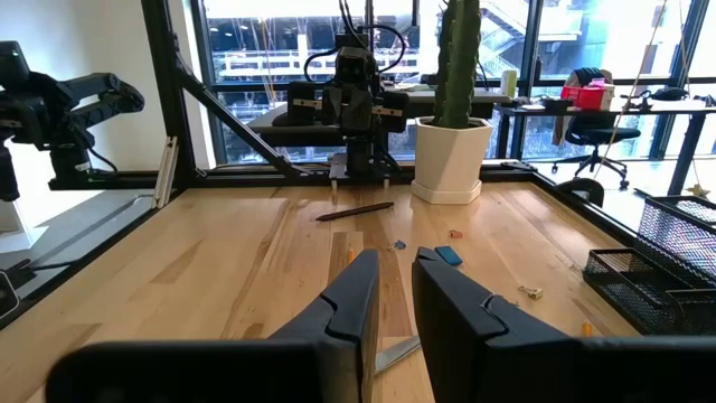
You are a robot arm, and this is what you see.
pixel column 663, row 252 distance to camera:
0.44 metres.
pixel column 535, row 67 depth value:
3.31 metres.
line length pixel column 389, row 349 to pixel column 578, row 151:
3.81 metres.
estimated depth of pixel column 78, row 56:
2.64 metres.
